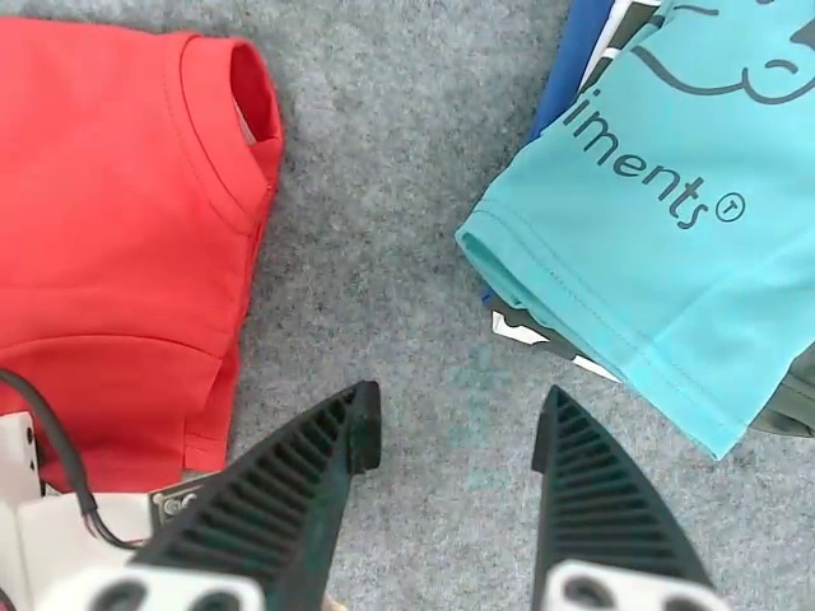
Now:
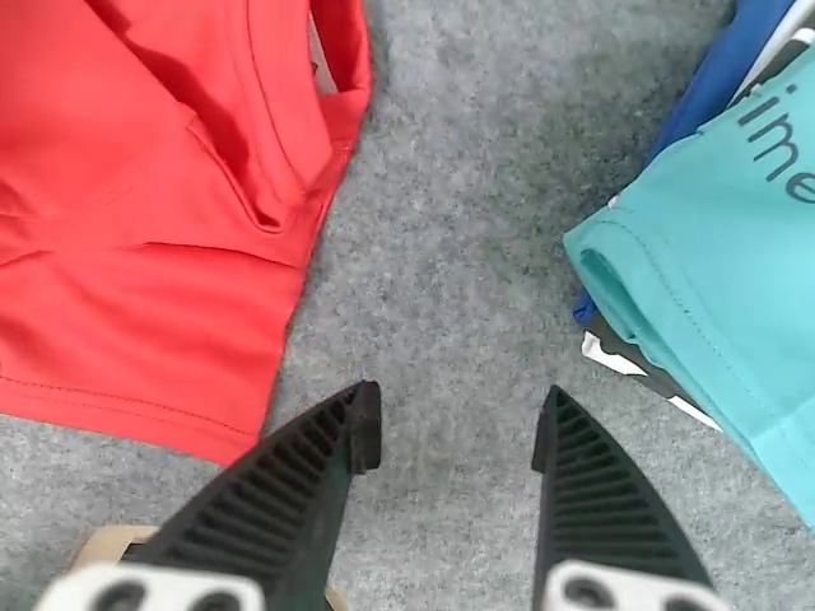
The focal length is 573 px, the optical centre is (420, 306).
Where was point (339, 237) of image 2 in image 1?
[274, 261]
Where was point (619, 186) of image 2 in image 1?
hidden
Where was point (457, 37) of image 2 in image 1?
[348, 89]
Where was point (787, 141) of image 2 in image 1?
[606, 132]
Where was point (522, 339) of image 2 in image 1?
[443, 328]
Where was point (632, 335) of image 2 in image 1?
[517, 301]
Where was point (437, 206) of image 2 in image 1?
[352, 226]
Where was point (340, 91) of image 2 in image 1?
[258, 141]
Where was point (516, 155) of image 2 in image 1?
[411, 176]
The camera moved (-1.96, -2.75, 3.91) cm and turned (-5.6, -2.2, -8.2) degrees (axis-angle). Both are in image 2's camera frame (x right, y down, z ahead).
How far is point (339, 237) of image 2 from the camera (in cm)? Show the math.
Same point in image 1: (274, 261)
Lens distortion: small
With the camera's turn undone = (274, 261) rotated by (5.6, 2.2, 8.2) degrees = (307, 186)
Shift in y = 186 − 237 = -51 px
Pixels from centre = 186 − 306 = -120 px
Depth = (focal length × move down − pixels from centre × move ahead) ÷ shift = (573 × (-2.75) − (-120) × 3.91) ÷ (-51) = (-1575.75 − (-469.2)) ÷ (-51) = -1106.55 ÷ (-51) = 21.7 cm
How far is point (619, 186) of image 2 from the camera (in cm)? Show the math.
Same point in image 1: hidden, so can't triangulate
Estimated depth ≈ 22.3 cm
